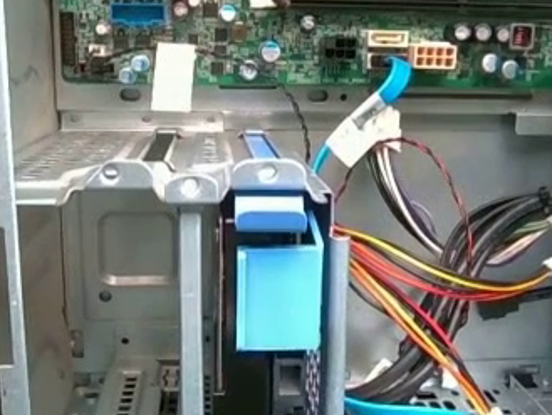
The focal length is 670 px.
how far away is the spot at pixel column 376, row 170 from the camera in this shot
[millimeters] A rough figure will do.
296
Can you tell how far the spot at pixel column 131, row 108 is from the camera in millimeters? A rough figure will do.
292
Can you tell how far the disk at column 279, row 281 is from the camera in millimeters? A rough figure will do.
160
